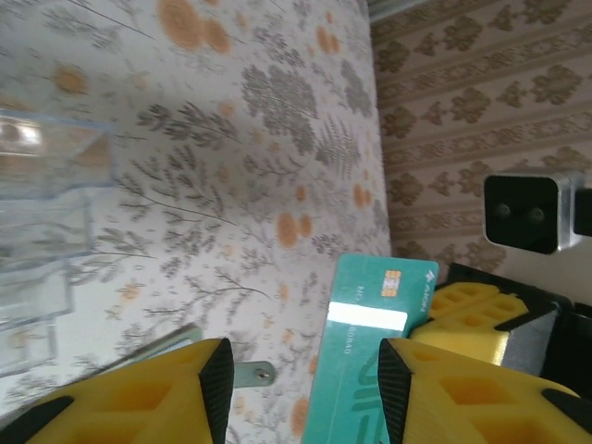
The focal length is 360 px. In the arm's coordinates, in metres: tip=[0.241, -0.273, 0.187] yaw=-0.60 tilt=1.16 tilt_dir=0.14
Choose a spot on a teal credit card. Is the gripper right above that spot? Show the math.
Teal credit card: pixel (381, 295)
Going straight down, the gripper lands at: (15, 331)
Gap right in the image ≈ 0.058 m
Gap up in the image ≈ 0.015 m
Image right, in the arm's axes = (cos(yaw), sin(yaw)) = (cos(-0.60), sin(-0.60)) = (0.825, -0.565)
Image up, in the arm's axes = (-sin(yaw), cos(yaw)) = (0.565, 0.825)
Move = gap right * image right + gap up * image up = 0.058 * (0.825, -0.565) + 0.015 * (0.565, 0.825) = (0.056, -0.020) m
Target = tip + move = (0.241, -0.273) + (0.056, -0.020) = (0.297, -0.293) m
Length of the move = sqrt(0.056^2 + (-0.020)^2) = 0.059 m
Lined up (within 0.02 m)? 0.059 >= 0.02, so no
